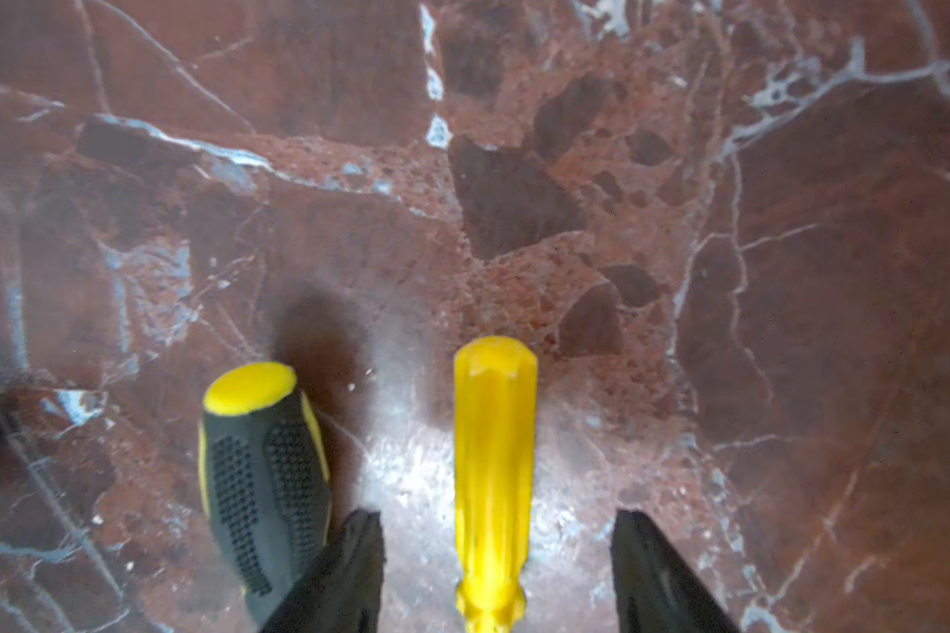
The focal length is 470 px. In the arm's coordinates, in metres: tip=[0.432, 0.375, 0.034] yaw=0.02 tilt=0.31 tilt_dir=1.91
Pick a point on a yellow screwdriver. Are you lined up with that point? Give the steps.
Yellow screwdriver: pixel (495, 478)
Going straight down, the gripper lands at: (501, 511)
Gap right in the image ≈ -0.001 m
Gap up in the image ≈ 0.008 m
Image right, in the arm's axes = (cos(yaw), sin(yaw)) = (cos(0.02), sin(0.02)) = (1.000, 0.020)
Image up, in the arm's axes = (-sin(yaw), cos(yaw)) = (-0.020, 1.000)
Move = gap right × image right + gap up × image up = -0.001 × (1.000, 0.020) + 0.008 × (-0.020, 1.000) = (-0.001, 0.008) m
Goal = tip + move = (0.432, 0.375) + (-0.001, 0.008) = (0.431, 0.383) m
Length of the move = √((-0.001)² + 0.008²) = 0.008 m
Lined up (within 0.02 m)? 0.008 < 0.02, so yes
